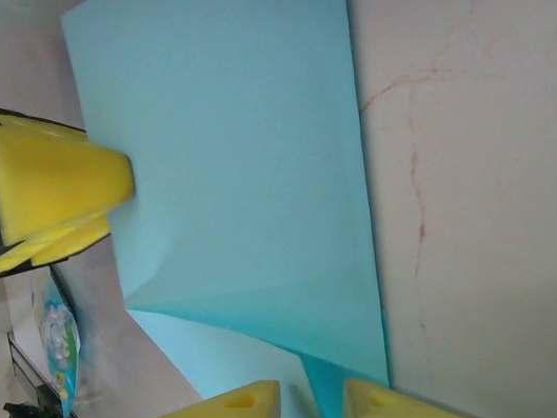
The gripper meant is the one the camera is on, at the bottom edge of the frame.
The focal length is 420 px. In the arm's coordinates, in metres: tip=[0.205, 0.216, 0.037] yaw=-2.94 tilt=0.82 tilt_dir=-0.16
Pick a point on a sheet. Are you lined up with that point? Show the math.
Sheet: pixel (245, 179)
Where the gripper would land if lowered vertically: (373, 367)
Offset right in the image ≈ -0.038 m
Offset up in the image ≈ 0.049 m
Image right, in the arm's axes = (cos(yaw), sin(yaw)) = (cos(-2.94), sin(-2.94)) = (-0.980, -0.200)
Image up, in the arm's axes = (-sin(yaw), cos(yaw)) = (0.200, -0.980)
Move = offset right × image right + offset up × image up = -0.038 × (-0.980, -0.200) + 0.049 × (0.200, -0.980) = (0.047, -0.040) m
New position = tip + move = (0.205, 0.216) + (0.047, -0.040) = (0.252, 0.176) m
Length of the move = √(0.047² + (-0.040)²) = 0.062 m
Lined up (within 0.02 m)? 0.062 ≥ 0.02, so no
